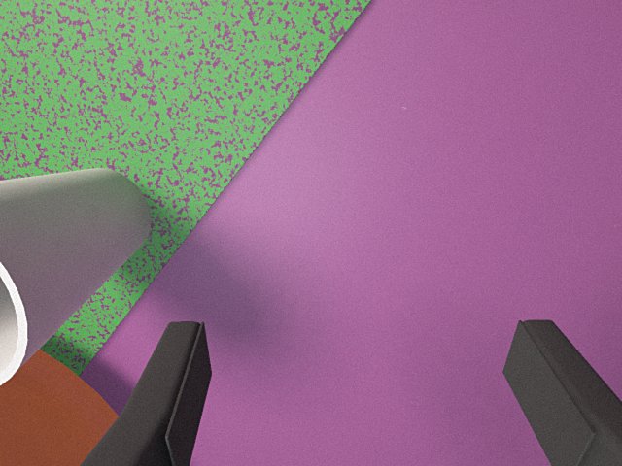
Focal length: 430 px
Question: What's the planar correction from the current tool axis to the cup located at [60, 250]?
[a] 10.0 centimetres to the left, 0.0 centimetres up
[b] 10.0 centimetres to the right, 0.0 centimetres up
Answer: a

Question: How far does the TCP still need to travel forward to reach the level of the spot at [196, 216]?
[a] 20.6 centimetres
[b] 6.6 centimetres
[c] 11.6 centimetres
[d] 36.4 centimetres
Answer: c

Question: Current distance from fingertips to the spot at [458, 21]?
[a] 7.0 centimetres
[b] 14.4 centimetres
[c] 10.0 centimetres
[d] 4.9 centimetres
Answer: b

Question: How much does the wrist need to advance for the fingertips to be even with the cup located at [60, 250]?
[a] 8.4 centimetres
[b] 4.8 centimetres
Answer: b

Question: The spot at [397, 386] — how much sideways and how much up or down to line up?
[a] 3.8 centimetres to the left, 11.4 centimetres down
[b] 3.8 centimetres to the right, 11.4 centimetres up
[c] 3.8 centimetres to the right, 11.4 centimetres down
[d] 3.8 centimetres to the left, 11.4 centimetres up
Answer: c

Question: Looking at this frame, should the TCP go left to align with the spot at [196, 216]?
[a] Yes
[b] No
Answer: a

Question: How much does the wrist need to advance for the fingertips to be even with the spot at [397, 386]?
[a] 8.6 centimetres
[b] 4.0 centimetres
[c] 5.9 centimetres
[d] 2.7 centimetres
Answer: a

